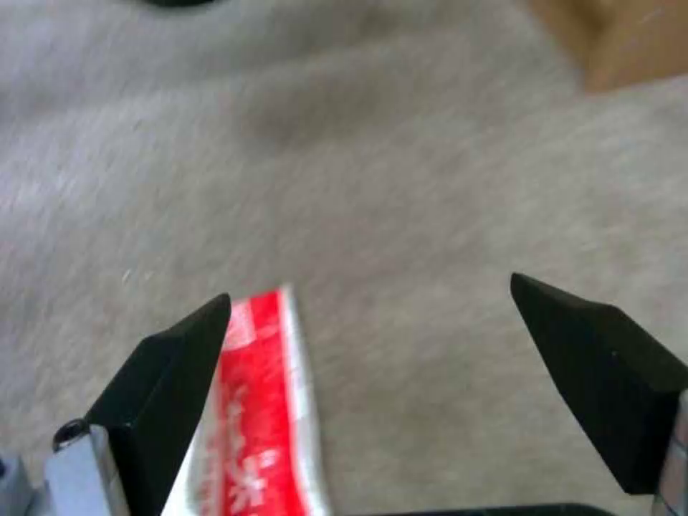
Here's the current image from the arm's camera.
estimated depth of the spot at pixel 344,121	369 millimeters
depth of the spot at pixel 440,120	371 millimeters
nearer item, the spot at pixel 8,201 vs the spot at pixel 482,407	The spot at pixel 482,407
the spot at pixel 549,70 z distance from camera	411 millimeters
